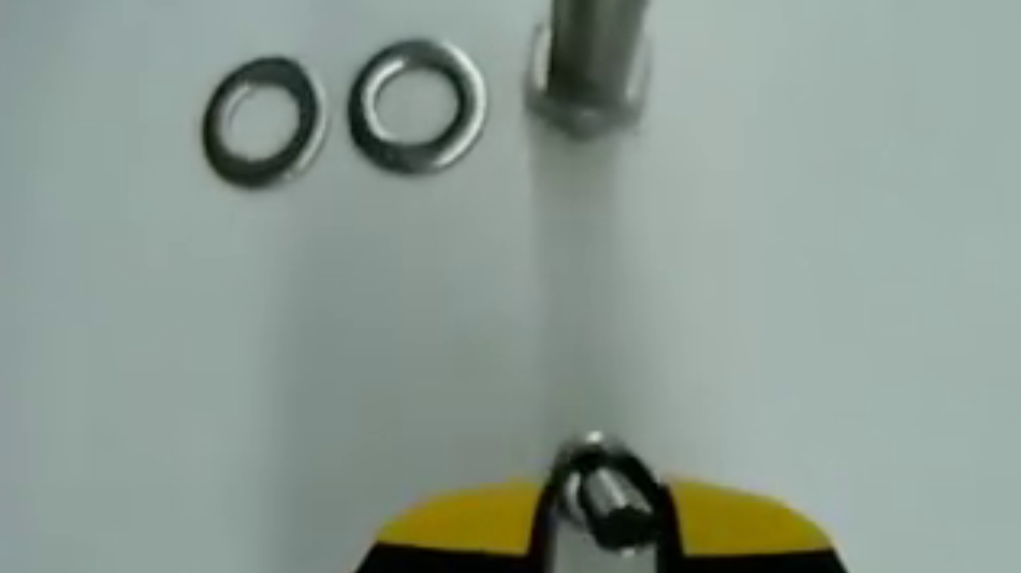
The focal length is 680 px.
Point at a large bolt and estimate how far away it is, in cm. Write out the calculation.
Pixel: (597, 1)
Edges: (553, 1), (645, 18)
Span in the image = √((645 − 553)² + (18 − 1)²) = 94 px
Real span ≈ 1.8 cm
Distance = focal length × real span ÷ span in the image = 680 × 1.8 ÷ 94 = 13.0 cm
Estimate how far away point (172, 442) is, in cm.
14.0
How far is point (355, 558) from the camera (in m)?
0.137
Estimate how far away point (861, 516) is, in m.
0.146
